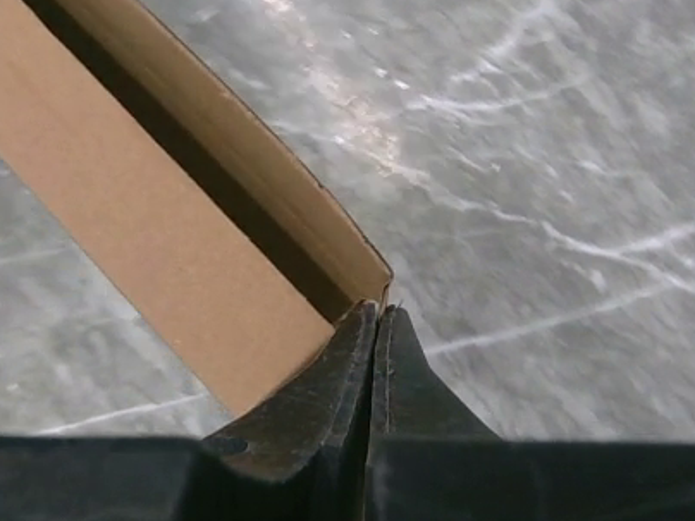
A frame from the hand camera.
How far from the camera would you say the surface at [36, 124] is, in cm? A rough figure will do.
17 centimeters or so.

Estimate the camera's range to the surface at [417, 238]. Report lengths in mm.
Around 295 millimeters.

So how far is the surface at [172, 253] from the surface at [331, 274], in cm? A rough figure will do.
Estimated: 4 centimeters.

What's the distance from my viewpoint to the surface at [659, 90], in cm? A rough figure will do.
Close to 29 centimeters.

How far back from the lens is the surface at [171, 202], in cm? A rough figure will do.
I'd say 17 centimeters.

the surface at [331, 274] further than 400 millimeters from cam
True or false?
false

